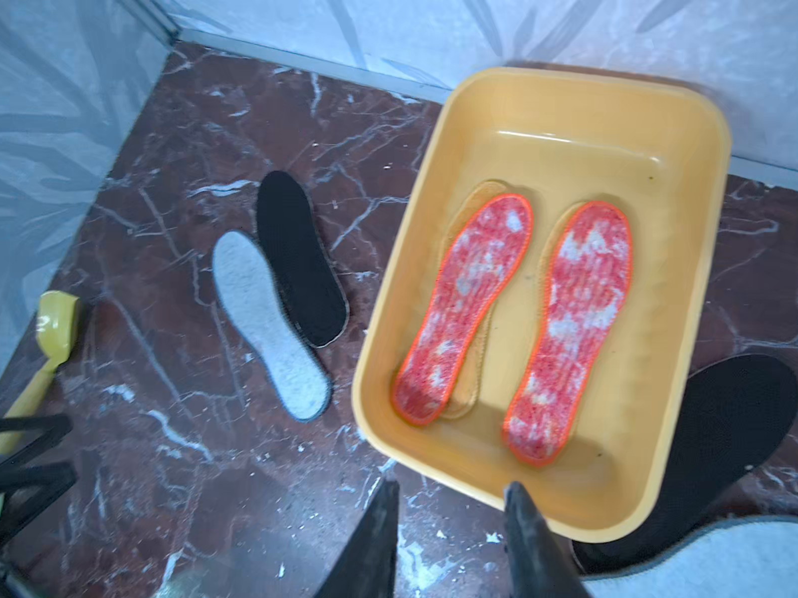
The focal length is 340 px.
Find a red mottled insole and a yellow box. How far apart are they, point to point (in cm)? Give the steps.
Red mottled insole: at (480, 261), depth ≈ 34.6 cm
Yellow box: at (627, 142), depth ≈ 34.0 cm
Offset in the image plane ≈ 18.5 cm
Depth offset = 34.6 − 34.0 = 0.6 cm
Straight-line distance = √(offset in the image plane² + depth offset²) = √(18.5² + 0.6²) = 18.5 cm
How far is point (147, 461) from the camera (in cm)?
41.0
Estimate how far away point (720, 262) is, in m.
0.322
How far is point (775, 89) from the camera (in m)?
0.289
